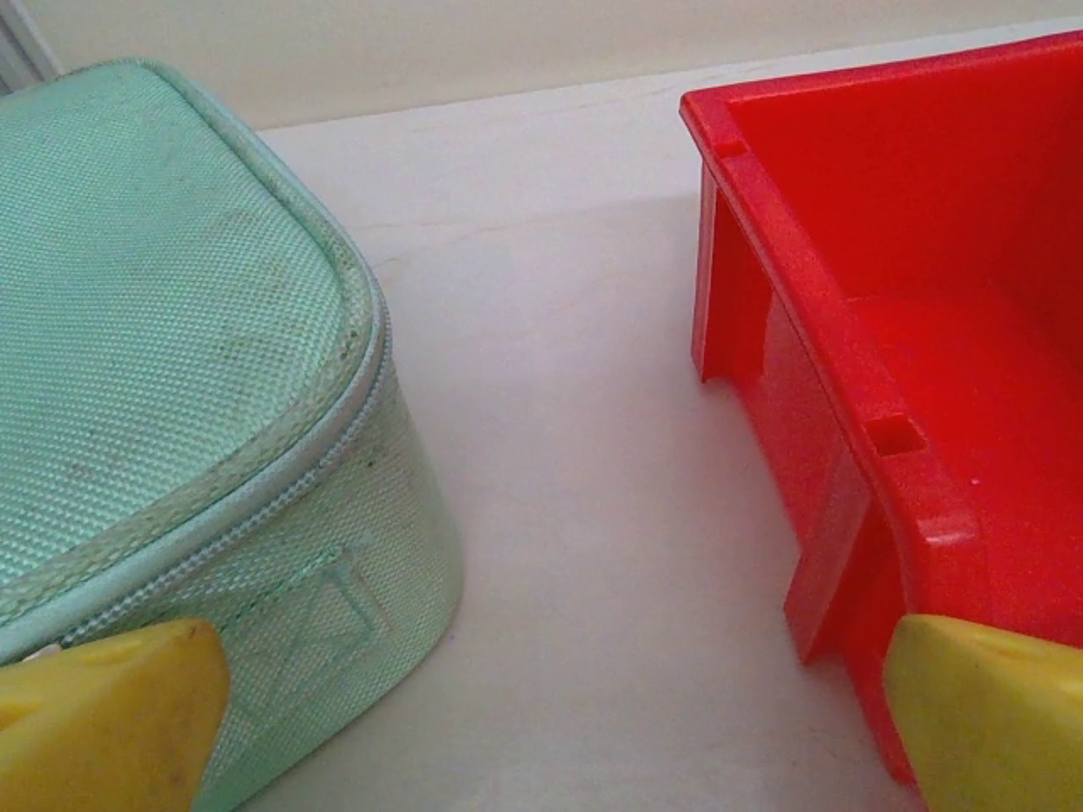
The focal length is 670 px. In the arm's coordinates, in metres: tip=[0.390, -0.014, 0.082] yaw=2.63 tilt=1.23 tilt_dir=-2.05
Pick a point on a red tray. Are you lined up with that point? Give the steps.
Red tray: pixel (889, 288)
Going straight down, the gripper lands at: (586, 788)
Error right in the image ≈ 0.111 m
Error up in the image ≈ 0.146 m
Image right, in the arm's axes = (cos(yaw), sin(yaw)) = (cos(2.63), sin(2.63)) = (-0.872, 0.490)
Image up, in the arm's axes = (-sin(yaw), cos(yaw)) = (-0.490, -0.872)
Move = error right × image right + error up × image up = 0.111 × (-0.872, 0.490) + 0.146 × (-0.490, -0.872) = (-0.168, -0.073) m
New position = tip + move = (0.390, -0.014) + (-0.168, -0.073) = (0.222, -0.087) m
Length of the move = √((-0.168)² + (-0.073)²) = 0.183 m
Lined up (within 0.02 m)? 0.183 ≥ 0.02, so no
